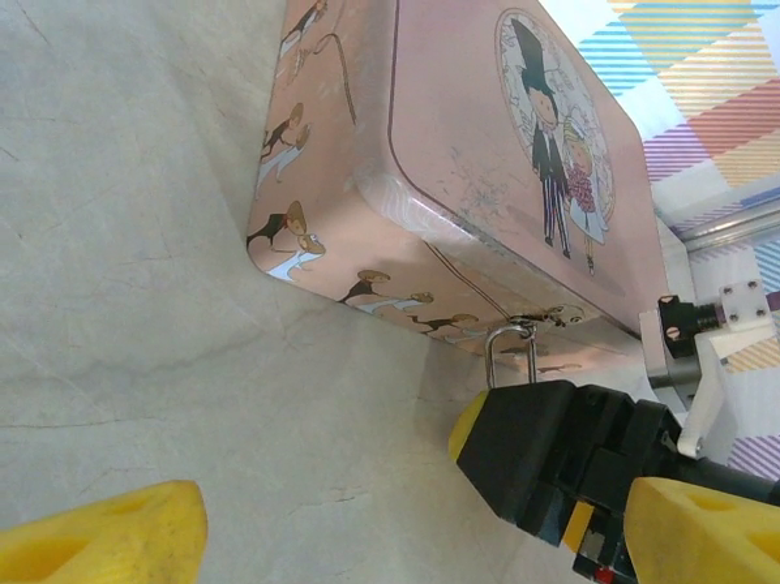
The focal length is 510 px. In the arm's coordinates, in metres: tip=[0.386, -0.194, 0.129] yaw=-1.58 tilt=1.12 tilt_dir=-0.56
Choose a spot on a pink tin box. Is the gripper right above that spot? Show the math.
Pink tin box: at (453, 183)
Where the gripper would land: (159, 522)
Error right in the image ≈ 0.039 m
Error up in the image ≈ 0.104 m
Image right, in the arm's axes = (cos(yaw), sin(yaw)) = (cos(-1.58), sin(-1.58)) = (-0.009, -1.000)
Image up, in the arm's axes = (-sin(yaw), cos(yaw)) = (1.000, -0.009)
Move = error right * image right + error up * image up = 0.039 * (-0.009, -1.000) + 0.104 * (1.000, -0.009) = (0.104, -0.040) m
New position = tip + move = (0.386, -0.194) + (0.104, -0.040) = (0.490, -0.234) m
Distance to move = sqrt(0.104^2 + (-0.040)^2) = 0.111 m
Lined up (within 0.02 m)? 0.111 >= 0.02, so no
